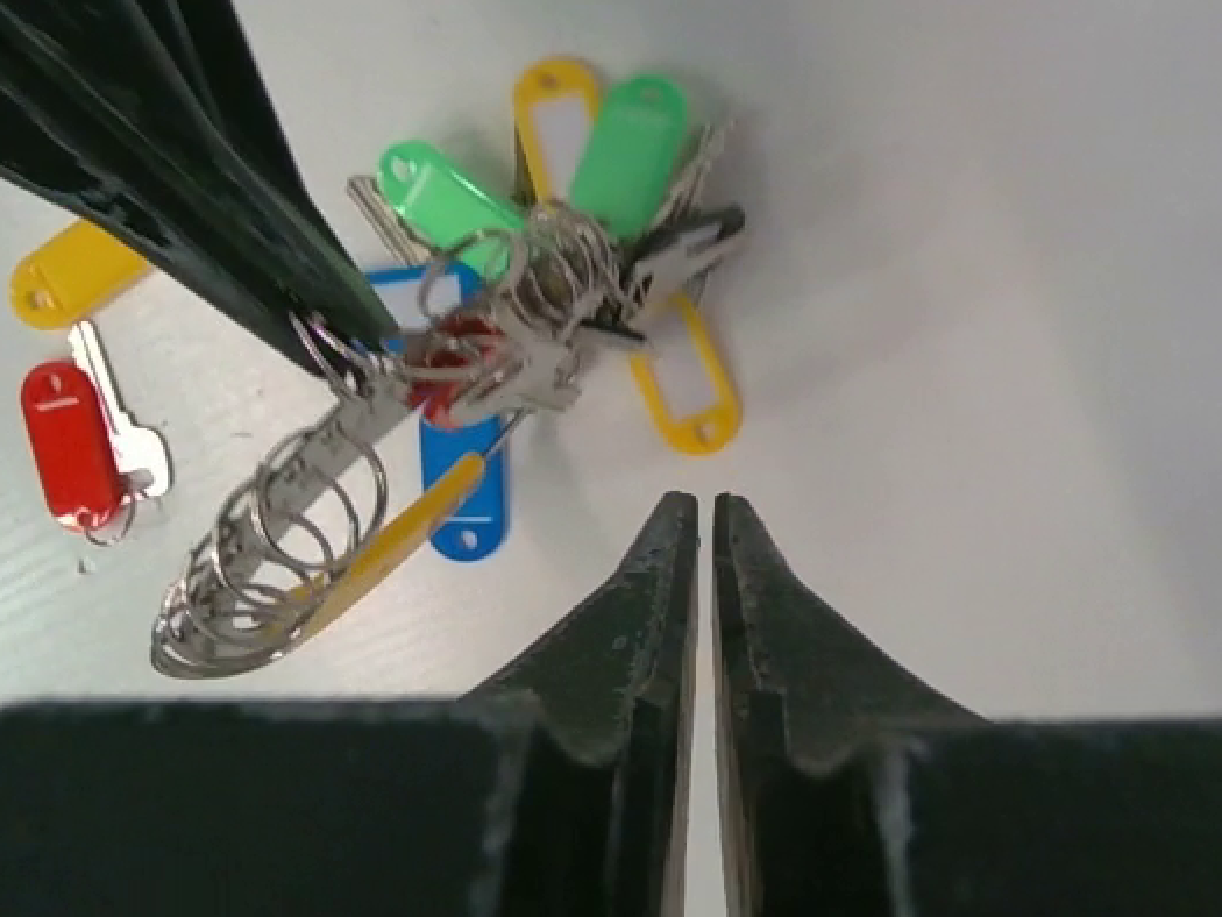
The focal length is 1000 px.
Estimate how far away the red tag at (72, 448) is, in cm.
28.2
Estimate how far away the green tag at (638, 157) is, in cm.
23.9
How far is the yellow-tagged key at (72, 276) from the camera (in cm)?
27.2
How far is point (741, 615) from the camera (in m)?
0.098
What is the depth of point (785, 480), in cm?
27.6
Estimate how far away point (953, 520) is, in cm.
27.6
